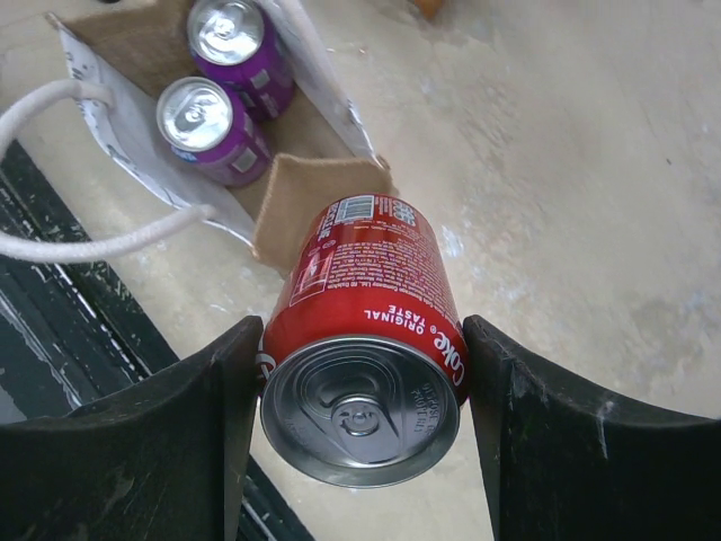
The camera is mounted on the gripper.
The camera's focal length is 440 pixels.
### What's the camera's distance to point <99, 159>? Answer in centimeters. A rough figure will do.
43 centimeters

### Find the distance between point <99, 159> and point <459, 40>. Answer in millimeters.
375 millimeters

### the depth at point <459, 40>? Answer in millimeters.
435 millimeters

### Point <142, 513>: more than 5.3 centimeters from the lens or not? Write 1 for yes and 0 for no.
1

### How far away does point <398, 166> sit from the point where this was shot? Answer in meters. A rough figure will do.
0.43 meters

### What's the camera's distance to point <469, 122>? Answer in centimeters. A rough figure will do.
44 centimeters

